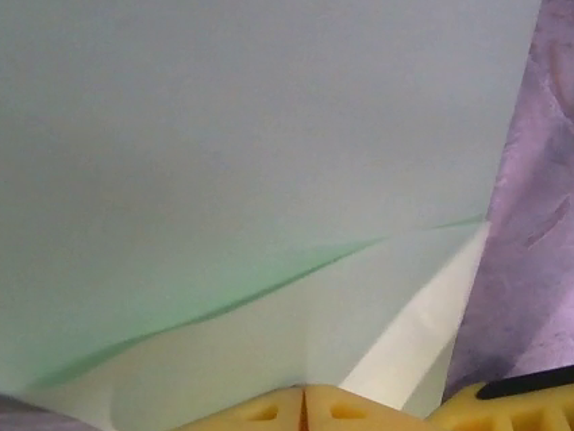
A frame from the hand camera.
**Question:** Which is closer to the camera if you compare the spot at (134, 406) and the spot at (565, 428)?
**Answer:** spot at (134, 406)

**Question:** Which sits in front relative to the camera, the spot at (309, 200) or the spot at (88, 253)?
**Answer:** spot at (88, 253)

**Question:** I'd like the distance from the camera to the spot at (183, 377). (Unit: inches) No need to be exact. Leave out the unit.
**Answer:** 3

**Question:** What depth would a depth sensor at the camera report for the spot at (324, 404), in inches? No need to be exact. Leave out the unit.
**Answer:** 3

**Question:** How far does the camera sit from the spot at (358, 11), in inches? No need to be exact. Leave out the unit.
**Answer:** 3

